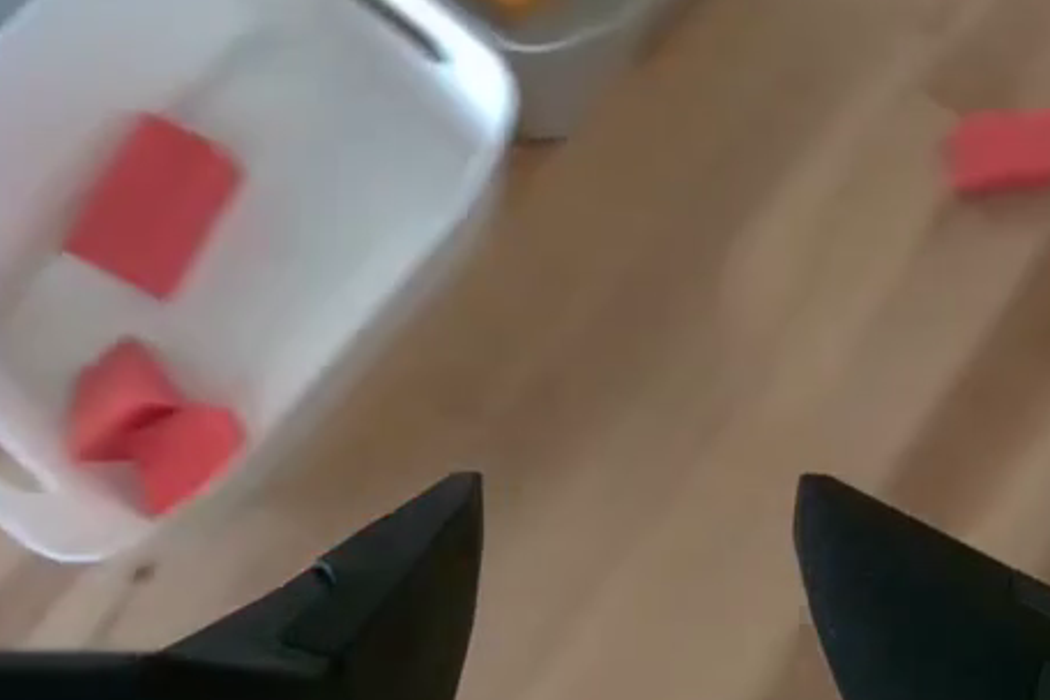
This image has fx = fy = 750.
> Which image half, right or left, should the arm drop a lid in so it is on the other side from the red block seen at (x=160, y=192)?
right
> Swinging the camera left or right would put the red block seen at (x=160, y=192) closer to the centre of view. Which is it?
left
